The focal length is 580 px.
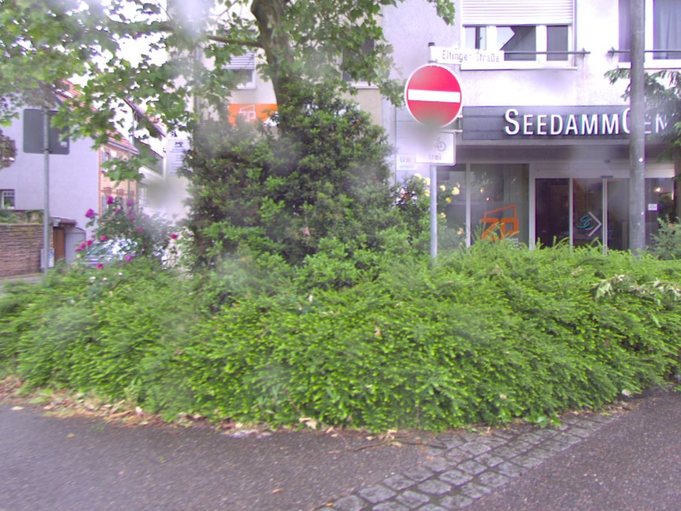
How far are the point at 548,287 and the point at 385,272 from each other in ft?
4.82

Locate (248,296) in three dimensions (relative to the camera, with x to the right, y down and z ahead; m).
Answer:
(-0.82, 0.35, 5.12)

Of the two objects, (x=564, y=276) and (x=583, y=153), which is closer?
(x=564, y=276)

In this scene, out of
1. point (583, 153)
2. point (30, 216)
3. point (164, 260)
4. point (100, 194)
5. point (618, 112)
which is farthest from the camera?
point (100, 194)

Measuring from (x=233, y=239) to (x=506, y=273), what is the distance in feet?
9.08

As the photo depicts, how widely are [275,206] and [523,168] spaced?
9473 mm

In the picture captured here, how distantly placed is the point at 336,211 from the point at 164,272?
2303 millimetres

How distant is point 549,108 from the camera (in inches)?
431

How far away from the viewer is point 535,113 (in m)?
10.7

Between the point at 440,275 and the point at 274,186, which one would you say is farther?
the point at 274,186

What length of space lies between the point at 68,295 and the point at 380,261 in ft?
11.0

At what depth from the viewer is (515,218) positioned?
1387cm

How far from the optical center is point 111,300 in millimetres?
5556

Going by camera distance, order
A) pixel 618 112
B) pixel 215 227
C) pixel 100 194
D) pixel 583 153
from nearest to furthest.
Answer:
pixel 215 227 → pixel 618 112 → pixel 583 153 → pixel 100 194

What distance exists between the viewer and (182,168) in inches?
261

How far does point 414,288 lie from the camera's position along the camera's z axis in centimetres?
505

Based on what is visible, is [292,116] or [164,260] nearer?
[292,116]

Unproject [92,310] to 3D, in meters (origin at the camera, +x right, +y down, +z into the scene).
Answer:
(-2.38, 0.51, 5.45)

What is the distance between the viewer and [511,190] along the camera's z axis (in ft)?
45.8

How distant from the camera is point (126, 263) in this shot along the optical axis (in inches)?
267

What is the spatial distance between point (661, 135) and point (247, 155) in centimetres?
702

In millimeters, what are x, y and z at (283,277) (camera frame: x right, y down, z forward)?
(-553, 201, 5529)

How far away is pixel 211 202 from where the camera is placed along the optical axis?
6.12 metres
